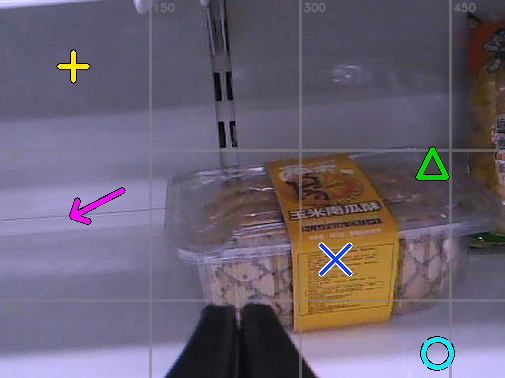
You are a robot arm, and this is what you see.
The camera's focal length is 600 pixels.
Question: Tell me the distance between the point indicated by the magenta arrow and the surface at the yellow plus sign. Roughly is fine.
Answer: ~16 cm.

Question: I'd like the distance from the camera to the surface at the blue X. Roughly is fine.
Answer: ~41 cm.

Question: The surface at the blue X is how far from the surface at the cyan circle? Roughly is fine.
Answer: ~10 cm.

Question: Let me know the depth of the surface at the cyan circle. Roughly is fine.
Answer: ~43 cm.

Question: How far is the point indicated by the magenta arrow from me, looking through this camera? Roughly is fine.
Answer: ~64 cm.

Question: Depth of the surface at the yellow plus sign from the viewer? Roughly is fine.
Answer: ~58 cm.

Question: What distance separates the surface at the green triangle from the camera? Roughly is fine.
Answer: ~52 cm.

